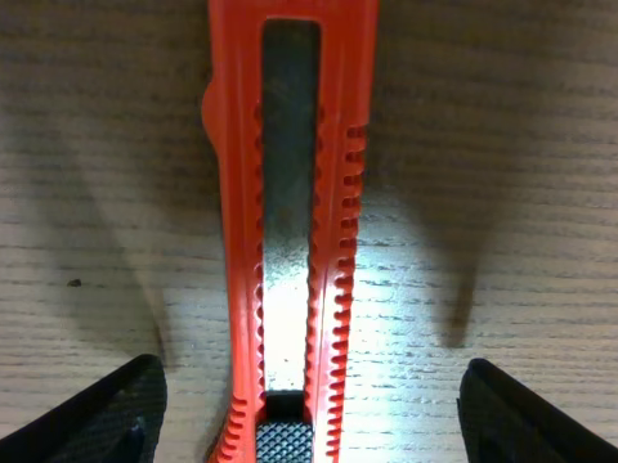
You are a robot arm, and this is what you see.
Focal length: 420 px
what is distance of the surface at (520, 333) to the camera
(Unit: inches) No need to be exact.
4 inches

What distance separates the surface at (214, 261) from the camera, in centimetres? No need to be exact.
9 centimetres

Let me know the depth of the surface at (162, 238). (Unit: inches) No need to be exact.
3 inches

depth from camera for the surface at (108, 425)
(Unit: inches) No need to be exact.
3 inches

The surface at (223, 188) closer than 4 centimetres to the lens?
No

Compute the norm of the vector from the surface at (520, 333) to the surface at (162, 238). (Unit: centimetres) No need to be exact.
9 centimetres

